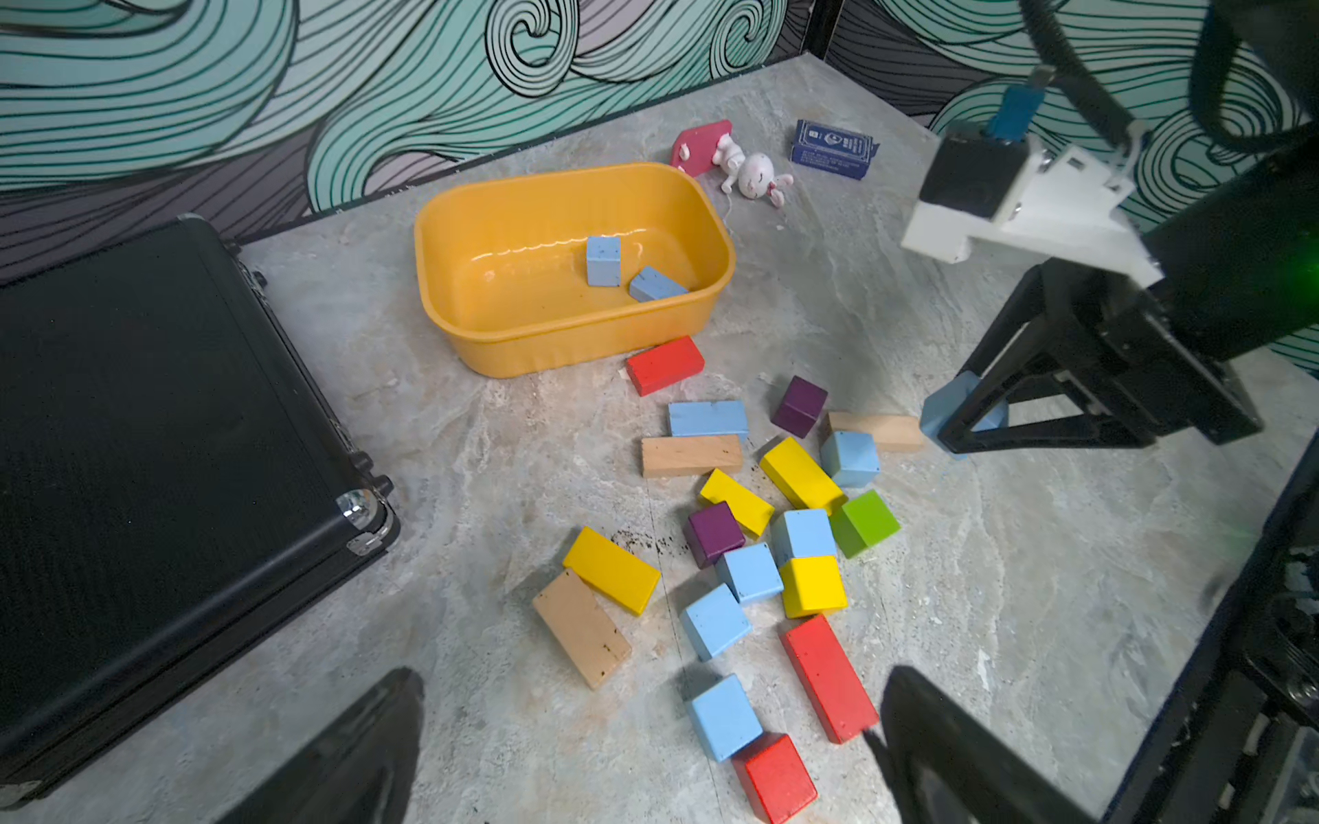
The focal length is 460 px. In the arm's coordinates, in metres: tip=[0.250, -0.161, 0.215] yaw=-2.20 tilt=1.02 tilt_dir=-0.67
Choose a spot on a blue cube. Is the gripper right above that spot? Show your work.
Blue cube: at (721, 711)
Where the gripper would land: (628, 709)
Error right in the picture: about 0.050 m
Error up in the picture: about -0.001 m
Picture right, in the arm's axes = (cos(yaw), sin(yaw)) = (cos(-2.20), sin(-2.20)) = (-0.589, -0.808)
Picture up, in the arm's axes = (-sin(yaw), cos(yaw)) = (0.808, -0.589)
Move = error right * picture right + error up * picture up = 0.050 * (-0.589, -0.808) + (-0.001) * (0.808, -0.589) = (-0.030, -0.040) m
Goal = tip + move = (0.250, -0.161) + (-0.030, -0.040) = (0.220, -0.201) m
Distance to move = sqrt((-0.030)^2 + (-0.040)^2) = 0.050 m
Lined up (within 0.02 m)? 0.050 >= 0.02, so no
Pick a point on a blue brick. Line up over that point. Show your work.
Blue brick: at (749, 570)
Where the gripper would land: (628, 709)
Error right in the picture: about 0.073 m
Error up in the picture: about 0.070 m
Picture right, in the arm's axes = (cos(yaw), sin(yaw)) = (cos(-2.20), sin(-2.20)) = (-0.589, -0.808)
Picture up, in the arm's axes = (-sin(yaw), cos(yaw)) = (0.808, -0.589)
Move = error right * picture right + error up * picture up = 0.073 * (-0.589, -0.808) + 0.070 * (0.808, -0.589) = (0.014, -0.100) m
Goal = tip + move = (0.250, -0.161) + (0.014, -0.100) = (0.264, -0.261) m
Distance to move = sqrt(0.014^2 + (-0.100)^2) = 0.101 m
Lined up to begin with (within 0.02 m)? 0.101 >= 0.02, so no
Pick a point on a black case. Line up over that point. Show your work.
Black case: at (185, 473)
Where the gripper would land: (628, 709)
Error right in the picture: about -0.253 m
Error up in the picture: about 0.106 m
Picture right, in the arm's axes = (cos(yaw), sin(yaw)) = (cos(-2.20), sin(-2.20)) = (-0.589, -0.808)
Picture up, in the arm's axes = (-sin(yaw), cos(yaw)) = (0.808, -0.589)
Move = error right * picture right + error up * picture up = -0.253 * (-0.589, -0.808) + 0.106 * (0.808, -0.589) = (0.235, 0.142) m
Goal = tip + move = (0.250, -0.161) + (0.235, 0.142) = (0.485, -0.019) m
Distance to move = sqrt(0.235^2 + 0.142^2) = 0.275 m
Lined up to begin with (within 0.02 m)? 0.275 >= 0.02, so no
